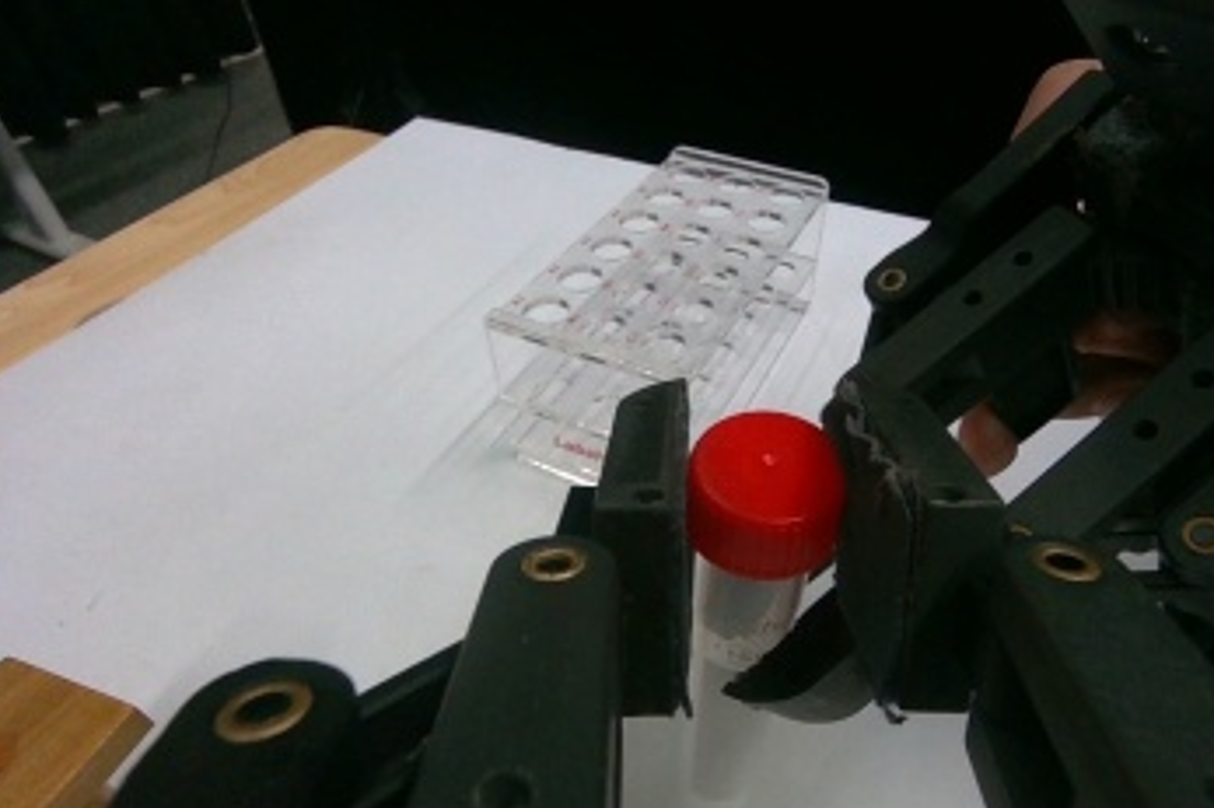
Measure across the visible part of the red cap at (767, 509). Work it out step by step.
Physical span ~ 2.2 cm
Opposite edges: (767, 414), (767, 578)
Span in pixels = 578 - 414 = 164 px
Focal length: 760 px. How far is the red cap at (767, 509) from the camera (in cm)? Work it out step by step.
Depth = focal length * physical span / span in pixels = 760 * 2.2 / 164 = 10.2 cm
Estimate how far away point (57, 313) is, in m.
0.41
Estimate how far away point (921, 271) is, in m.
0.14
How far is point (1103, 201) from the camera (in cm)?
12.6
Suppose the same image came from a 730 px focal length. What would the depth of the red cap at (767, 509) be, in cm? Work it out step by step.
Depth = focal length * physical span / span in pixels = 730 * 2.2 / 164 = 9.8 cm
